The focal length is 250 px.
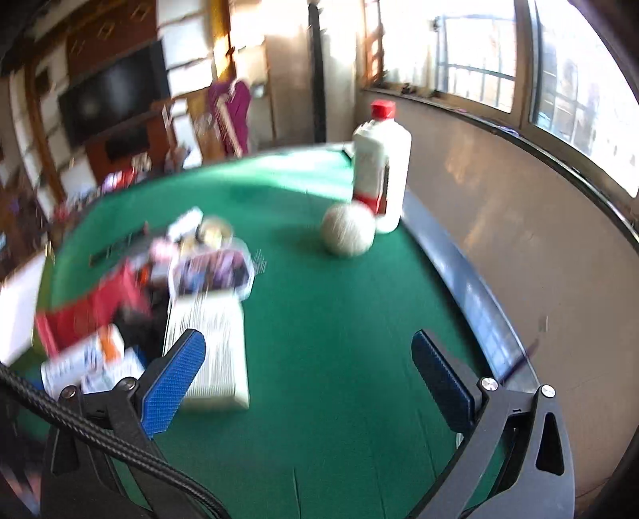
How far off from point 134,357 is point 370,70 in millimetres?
2093

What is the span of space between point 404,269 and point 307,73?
6.913ft

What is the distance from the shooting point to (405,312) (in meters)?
0.260

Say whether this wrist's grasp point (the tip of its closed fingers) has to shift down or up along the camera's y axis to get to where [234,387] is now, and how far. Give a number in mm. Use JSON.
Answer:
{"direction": "down", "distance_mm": 61}

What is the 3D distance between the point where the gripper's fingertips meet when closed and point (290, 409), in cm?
11.7

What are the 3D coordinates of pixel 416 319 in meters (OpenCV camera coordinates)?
(0.124, 0.062, 0.252)

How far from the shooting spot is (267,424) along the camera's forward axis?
0.184 m

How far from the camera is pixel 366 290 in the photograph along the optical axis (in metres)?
0.289

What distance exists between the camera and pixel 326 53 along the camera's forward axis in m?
1.244

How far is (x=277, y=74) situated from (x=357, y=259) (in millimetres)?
2044

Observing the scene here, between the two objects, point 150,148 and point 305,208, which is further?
point 150,148

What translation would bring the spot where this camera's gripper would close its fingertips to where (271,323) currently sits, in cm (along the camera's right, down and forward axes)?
(-3.9, 3.0, 13.6)

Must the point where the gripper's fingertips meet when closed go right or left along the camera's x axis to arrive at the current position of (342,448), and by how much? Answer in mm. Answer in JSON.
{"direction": "right", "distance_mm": 30}

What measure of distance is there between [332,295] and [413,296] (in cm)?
10.0

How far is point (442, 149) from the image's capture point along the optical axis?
1022 mm

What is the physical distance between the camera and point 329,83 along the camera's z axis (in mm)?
1416

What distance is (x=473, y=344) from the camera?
0.218m

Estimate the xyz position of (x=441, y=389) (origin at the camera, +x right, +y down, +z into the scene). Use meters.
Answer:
(0.053, 0.049, 0.077)

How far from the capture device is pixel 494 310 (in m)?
0.240

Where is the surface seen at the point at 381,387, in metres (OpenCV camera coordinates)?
(0.070, 0.116, 0.203)

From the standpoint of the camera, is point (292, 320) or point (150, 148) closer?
point (292, 320)

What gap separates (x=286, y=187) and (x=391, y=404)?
434 millimetres

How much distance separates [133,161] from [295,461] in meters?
2.579

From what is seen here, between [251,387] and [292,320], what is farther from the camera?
[292,320]

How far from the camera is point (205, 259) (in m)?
0.280

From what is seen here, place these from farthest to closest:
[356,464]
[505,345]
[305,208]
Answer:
[305,208]
[505,345]
[356,464]

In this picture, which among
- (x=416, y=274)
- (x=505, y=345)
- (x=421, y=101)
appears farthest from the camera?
(x=421, y=101)
